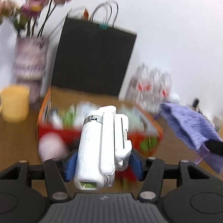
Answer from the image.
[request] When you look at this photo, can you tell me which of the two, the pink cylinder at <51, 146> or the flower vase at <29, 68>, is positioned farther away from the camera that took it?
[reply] The flower vase
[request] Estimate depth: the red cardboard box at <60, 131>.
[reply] 30.1cm
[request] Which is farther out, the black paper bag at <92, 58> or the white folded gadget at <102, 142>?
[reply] The black paper bag
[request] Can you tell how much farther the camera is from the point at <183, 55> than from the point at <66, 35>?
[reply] 25.3cm
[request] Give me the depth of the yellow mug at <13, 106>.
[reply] 35.2cm
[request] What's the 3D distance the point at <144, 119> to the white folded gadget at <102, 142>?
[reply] 38.0cm
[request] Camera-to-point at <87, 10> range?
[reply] 48.3cm
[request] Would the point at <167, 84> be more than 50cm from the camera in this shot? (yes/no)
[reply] Yes
